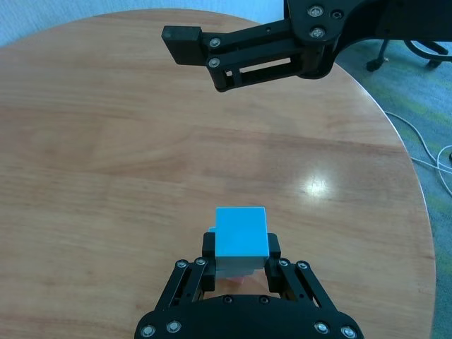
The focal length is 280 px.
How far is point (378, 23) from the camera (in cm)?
11.8
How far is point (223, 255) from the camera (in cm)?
15.2
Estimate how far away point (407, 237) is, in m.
0.253
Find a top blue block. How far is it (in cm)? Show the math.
Location: (241, 226)
Edges: (215, 232), (266, 232)
Span in the image = 266 - 215 = 51 px
Physical span ≈ 2.9 cm
Depth = focal length × physical span / span in the image = 280 × 2.9 / 51 = 15.9 cm
